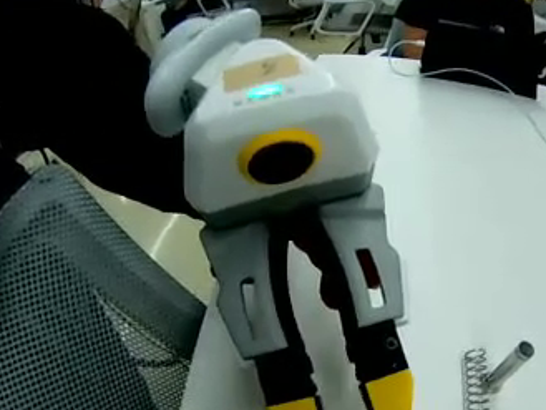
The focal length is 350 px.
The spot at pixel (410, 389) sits 11.8 centimetres from the camera.
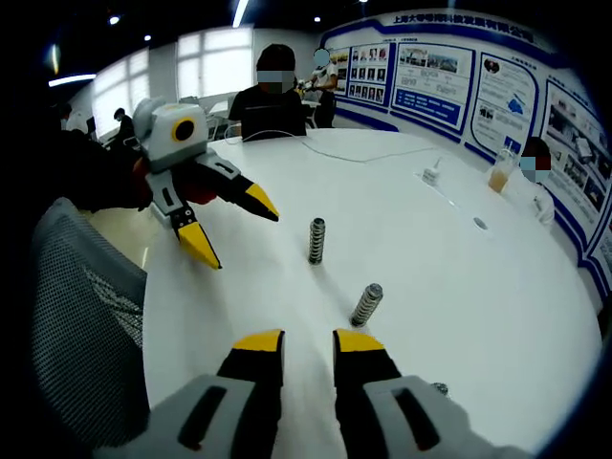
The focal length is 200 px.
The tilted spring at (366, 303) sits 15.1 centimetres from the camera.
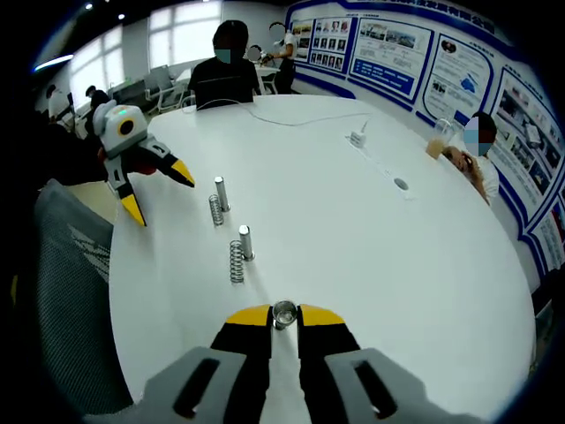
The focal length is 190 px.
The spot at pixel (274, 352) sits 15.8 centimetres from the camera.
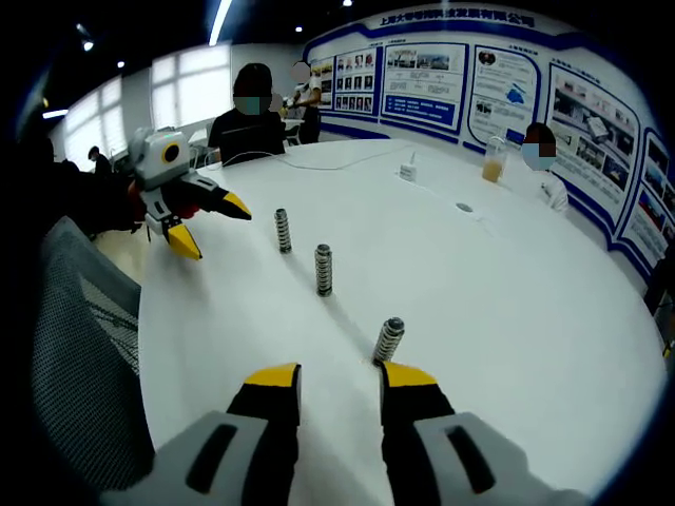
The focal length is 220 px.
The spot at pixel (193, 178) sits 24.1 centimetres from the camera.
